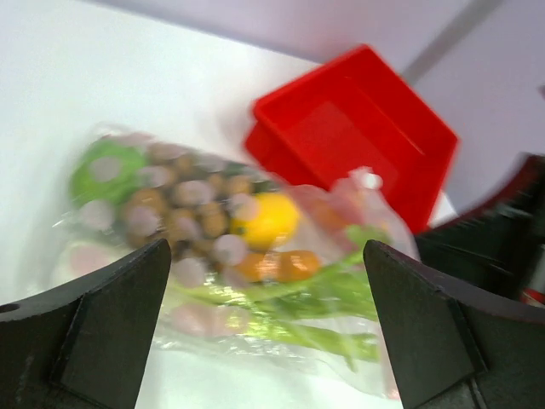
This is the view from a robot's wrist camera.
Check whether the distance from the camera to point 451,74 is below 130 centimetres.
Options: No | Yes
Yes
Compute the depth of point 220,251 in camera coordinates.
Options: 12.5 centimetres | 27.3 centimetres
27.3 centimetres
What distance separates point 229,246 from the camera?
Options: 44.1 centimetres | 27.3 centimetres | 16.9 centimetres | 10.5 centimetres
27.3 centimetres
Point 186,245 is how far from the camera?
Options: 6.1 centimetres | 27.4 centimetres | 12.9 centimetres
27.4 centimetres
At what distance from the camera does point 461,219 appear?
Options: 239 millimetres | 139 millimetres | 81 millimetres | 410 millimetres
239 millimetres
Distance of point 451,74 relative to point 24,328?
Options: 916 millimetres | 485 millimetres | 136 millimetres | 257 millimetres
916 millimetres
